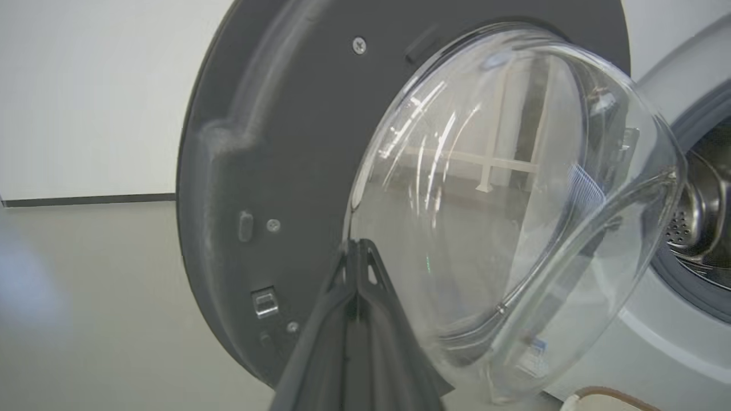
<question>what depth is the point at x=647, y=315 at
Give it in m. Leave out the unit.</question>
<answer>0.385</answer>
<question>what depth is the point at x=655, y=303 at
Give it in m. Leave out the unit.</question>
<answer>0.378</answer>
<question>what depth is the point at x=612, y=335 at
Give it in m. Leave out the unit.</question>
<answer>0.421</answer>
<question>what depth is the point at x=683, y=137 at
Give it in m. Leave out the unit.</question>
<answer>0.310</answer>
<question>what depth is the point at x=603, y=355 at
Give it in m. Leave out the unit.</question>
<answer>0.439</answer>
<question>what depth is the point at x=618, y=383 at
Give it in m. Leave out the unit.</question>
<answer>0.432</answer>
